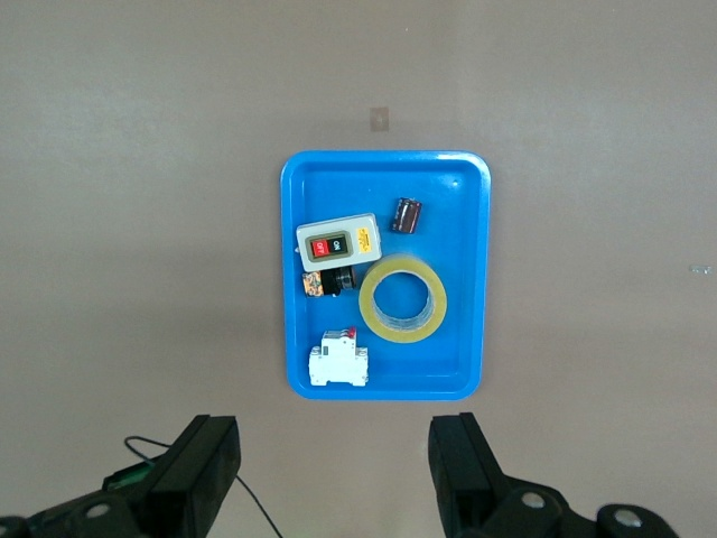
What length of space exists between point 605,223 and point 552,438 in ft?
1.048

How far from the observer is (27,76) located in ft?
1.824

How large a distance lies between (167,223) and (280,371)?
10.18 inches

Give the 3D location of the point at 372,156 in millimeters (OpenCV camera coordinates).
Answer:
(13, -146, 540)

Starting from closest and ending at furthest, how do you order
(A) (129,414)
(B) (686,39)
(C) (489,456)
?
(C) (489,456), (B) (686,39), (A) (129,414)

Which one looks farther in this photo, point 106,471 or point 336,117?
point 106,471

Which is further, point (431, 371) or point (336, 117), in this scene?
point (431, 371)

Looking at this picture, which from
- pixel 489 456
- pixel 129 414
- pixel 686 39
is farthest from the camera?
pixel 129 414

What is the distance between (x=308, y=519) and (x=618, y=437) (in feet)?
1.589

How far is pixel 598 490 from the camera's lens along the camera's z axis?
651 millimetres

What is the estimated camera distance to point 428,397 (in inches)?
23.58

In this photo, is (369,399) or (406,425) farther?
(406,425)

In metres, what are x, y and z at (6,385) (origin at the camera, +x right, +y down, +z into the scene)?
(-0.528, 0.165, 0.639)

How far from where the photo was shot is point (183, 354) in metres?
0.624

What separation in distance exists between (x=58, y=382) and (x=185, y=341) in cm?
20.7

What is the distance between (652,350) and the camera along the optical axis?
608mm

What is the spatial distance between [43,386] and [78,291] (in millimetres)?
161

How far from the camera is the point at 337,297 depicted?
0.602 metres

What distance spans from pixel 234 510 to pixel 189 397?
0.199 meters

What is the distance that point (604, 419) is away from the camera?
629 mm

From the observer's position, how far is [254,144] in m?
0.566

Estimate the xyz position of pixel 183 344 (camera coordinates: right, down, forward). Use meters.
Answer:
(-0.257, 0.102, 0.621)

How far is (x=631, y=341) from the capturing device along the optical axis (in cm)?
60.6
